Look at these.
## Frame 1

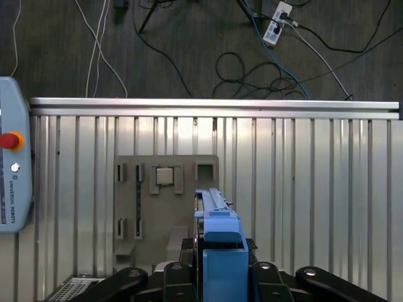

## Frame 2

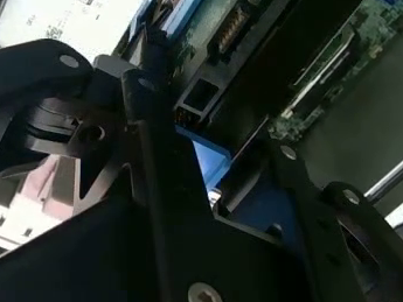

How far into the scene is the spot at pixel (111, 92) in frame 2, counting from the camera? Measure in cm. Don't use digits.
Eleven centimetres

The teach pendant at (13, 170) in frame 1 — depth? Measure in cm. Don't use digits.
Forty-six centimetres

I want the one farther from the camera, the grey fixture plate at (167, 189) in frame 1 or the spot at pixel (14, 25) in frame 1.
The spot at pixel (14, 25) in frame 1

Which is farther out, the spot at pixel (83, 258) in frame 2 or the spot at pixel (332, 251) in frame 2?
The spot at pixel (332, 251) in frame 2

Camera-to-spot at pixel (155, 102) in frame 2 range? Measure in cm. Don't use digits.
Eleven centimetres

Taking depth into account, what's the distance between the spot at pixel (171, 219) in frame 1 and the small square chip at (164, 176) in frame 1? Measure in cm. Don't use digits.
Nine centimetres

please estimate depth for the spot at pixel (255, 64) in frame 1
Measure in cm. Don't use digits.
One hundred thirty-six centimetres

